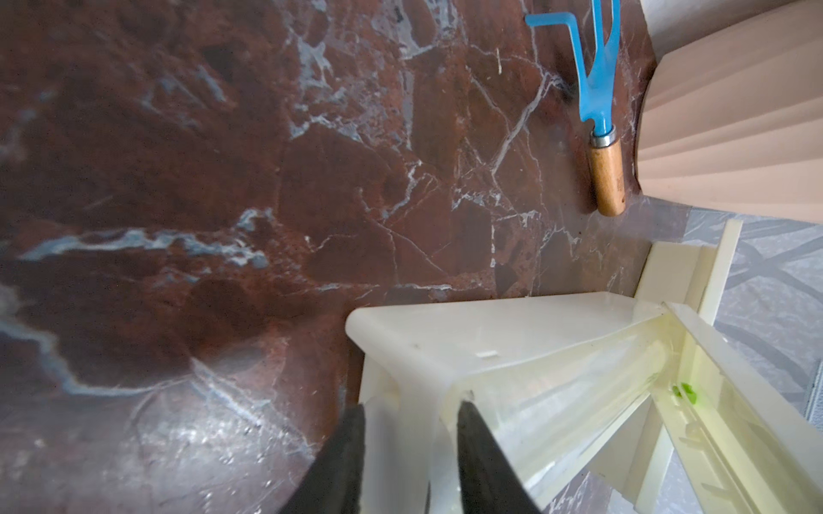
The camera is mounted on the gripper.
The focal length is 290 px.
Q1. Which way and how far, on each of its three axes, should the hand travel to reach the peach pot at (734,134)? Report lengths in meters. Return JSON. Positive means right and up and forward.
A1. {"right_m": 0.29, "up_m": 0.06, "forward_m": 0.21}

